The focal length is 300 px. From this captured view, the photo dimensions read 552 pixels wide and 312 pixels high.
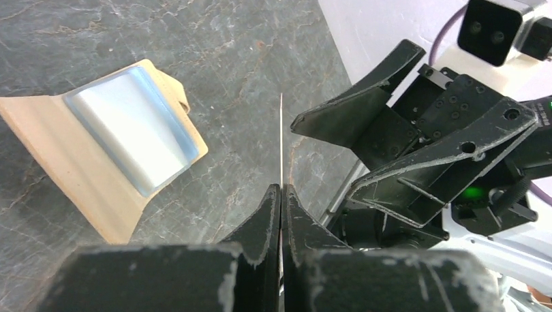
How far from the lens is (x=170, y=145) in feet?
0.864

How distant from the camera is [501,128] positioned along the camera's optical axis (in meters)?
0.173

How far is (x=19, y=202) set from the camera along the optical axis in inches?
7.66

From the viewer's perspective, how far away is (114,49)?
0.854 feet

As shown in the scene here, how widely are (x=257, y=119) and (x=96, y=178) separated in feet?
0.716

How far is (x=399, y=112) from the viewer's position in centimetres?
24.3

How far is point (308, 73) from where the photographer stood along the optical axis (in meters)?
0.506

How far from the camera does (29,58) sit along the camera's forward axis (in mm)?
214

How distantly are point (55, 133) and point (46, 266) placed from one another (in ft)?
0.294

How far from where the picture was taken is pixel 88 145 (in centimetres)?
21.7

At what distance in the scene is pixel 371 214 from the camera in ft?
1.441

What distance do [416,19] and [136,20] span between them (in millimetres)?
505

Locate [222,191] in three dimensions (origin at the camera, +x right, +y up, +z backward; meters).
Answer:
(-0.057, -0.038, -0.319)

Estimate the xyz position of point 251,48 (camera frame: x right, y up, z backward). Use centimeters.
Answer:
(-3.4, 14.8, -40.3)

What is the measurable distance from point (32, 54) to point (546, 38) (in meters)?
0.351

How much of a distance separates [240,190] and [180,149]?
0.093 m

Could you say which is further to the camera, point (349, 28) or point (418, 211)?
point (349, 28)

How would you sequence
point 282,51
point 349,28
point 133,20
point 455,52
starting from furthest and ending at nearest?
point 349,28
point 282,51
point 133,20
point 455,52

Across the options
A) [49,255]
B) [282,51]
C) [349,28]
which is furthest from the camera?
[349,28]

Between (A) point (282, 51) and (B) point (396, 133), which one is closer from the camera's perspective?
(B) point (396, 133)

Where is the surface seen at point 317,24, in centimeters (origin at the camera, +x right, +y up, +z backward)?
(8.1, 25.7, -57.1)

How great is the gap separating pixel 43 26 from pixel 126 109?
0.081m

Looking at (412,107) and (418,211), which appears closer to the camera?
(418,211)
